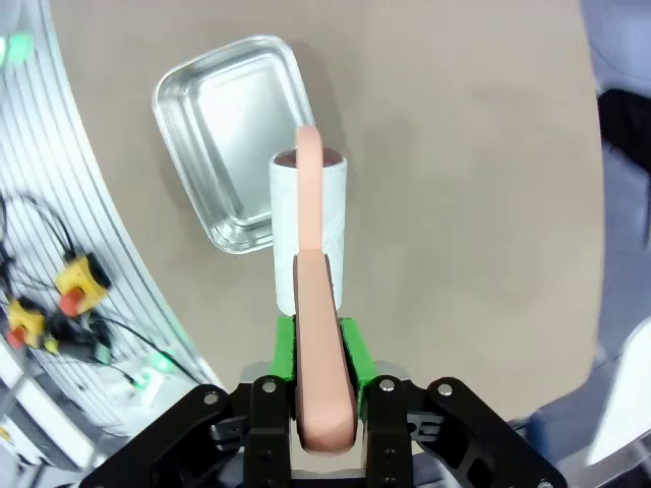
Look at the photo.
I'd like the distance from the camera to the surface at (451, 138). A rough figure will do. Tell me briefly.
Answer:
14 inches, roughly.
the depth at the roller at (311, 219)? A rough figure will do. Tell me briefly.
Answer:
I'd estimate 7 inches.
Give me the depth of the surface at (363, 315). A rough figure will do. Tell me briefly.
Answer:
The depth is 18 inches.
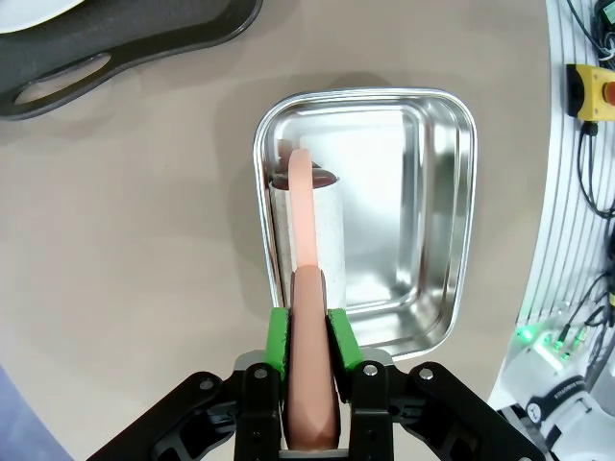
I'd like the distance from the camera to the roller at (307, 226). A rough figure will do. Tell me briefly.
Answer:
7 inches, roughly.
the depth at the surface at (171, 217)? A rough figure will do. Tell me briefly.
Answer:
I'd estimate 9 inches.
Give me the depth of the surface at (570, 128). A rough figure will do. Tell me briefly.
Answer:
The depth is 16 inches.
